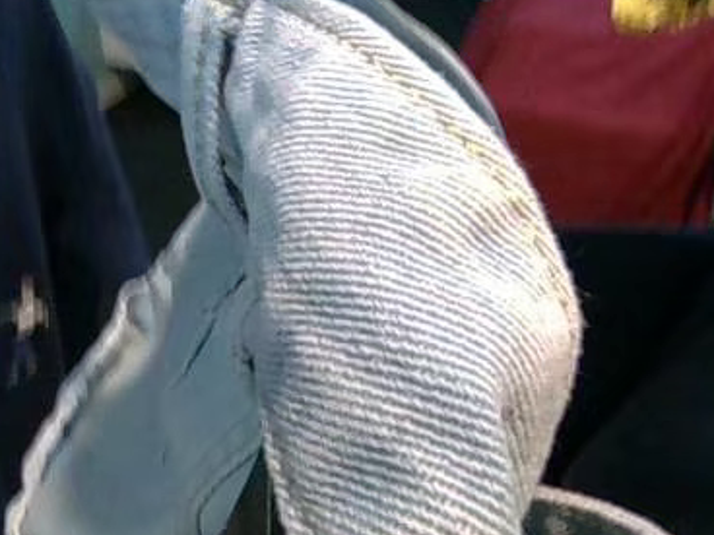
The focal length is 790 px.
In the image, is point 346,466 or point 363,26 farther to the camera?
point 363,26

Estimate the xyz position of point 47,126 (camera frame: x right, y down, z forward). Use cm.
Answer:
(-18.4, -8.4, 46.0)

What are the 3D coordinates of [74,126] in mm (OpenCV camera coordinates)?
(-172, -86, 474)

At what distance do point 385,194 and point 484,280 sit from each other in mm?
12

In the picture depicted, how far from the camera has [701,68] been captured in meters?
1.086

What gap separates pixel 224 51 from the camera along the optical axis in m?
0.100

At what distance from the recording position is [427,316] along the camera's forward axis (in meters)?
0.067

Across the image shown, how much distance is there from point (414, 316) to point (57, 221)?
476mm

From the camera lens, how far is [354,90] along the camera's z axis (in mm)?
85

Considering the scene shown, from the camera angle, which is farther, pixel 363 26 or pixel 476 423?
pixel 363 26

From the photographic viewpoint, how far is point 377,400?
0.065 metres

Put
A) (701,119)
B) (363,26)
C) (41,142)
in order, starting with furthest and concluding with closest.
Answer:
(701,119) > (41,142) > (363,26)

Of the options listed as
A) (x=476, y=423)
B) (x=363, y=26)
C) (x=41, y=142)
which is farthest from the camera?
(x=41, y=142)

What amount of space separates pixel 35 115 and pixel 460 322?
438 mm

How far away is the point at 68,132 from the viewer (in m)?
0.473

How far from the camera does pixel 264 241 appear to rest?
7.6cm

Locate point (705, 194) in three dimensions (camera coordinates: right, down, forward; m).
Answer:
(0.440, -0.090, 1.047)

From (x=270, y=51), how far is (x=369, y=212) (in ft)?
0.105

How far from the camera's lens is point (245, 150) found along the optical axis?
0.091m

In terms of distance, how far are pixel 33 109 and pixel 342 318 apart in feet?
1.413

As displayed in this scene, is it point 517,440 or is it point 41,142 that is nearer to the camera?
point 517,440

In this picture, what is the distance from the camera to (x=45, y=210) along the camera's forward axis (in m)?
0.488
